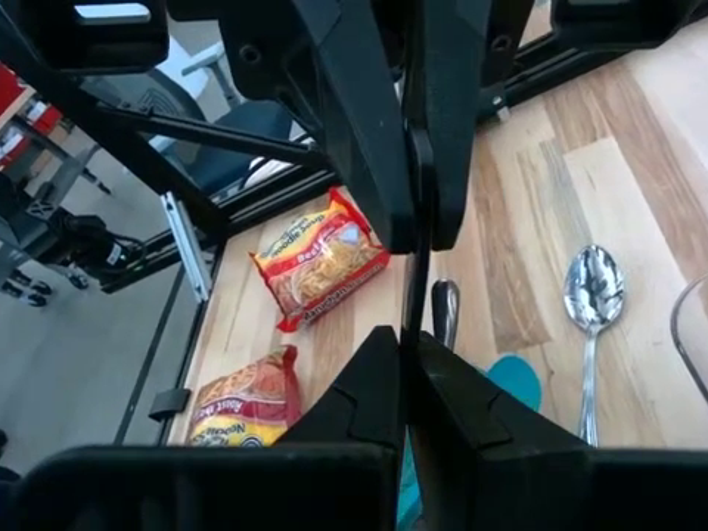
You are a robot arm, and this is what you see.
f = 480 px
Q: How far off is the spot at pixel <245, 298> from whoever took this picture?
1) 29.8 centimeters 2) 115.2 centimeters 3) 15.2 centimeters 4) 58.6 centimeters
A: 4)
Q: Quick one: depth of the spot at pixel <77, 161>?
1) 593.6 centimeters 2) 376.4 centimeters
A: 2)
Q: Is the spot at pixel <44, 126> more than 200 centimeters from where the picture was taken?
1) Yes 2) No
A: 1)
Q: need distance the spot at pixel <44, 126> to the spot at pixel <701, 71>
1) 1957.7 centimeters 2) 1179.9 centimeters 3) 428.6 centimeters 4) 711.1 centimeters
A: 3)
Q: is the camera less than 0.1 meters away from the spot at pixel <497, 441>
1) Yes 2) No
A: 1)
